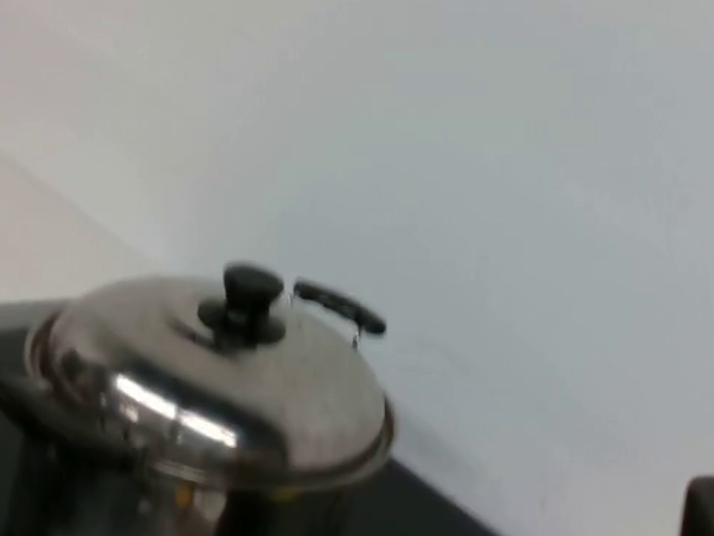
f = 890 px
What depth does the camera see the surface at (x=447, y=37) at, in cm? 71.0
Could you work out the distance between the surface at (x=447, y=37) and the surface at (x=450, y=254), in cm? 17.2
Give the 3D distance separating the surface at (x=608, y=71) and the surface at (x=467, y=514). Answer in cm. 36.7
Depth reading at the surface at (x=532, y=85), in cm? 66.8
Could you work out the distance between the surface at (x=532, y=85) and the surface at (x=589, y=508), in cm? 32.4
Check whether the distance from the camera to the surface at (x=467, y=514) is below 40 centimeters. No.
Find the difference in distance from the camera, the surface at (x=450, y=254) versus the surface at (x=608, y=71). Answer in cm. 9.7
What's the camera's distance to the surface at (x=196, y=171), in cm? 90.7
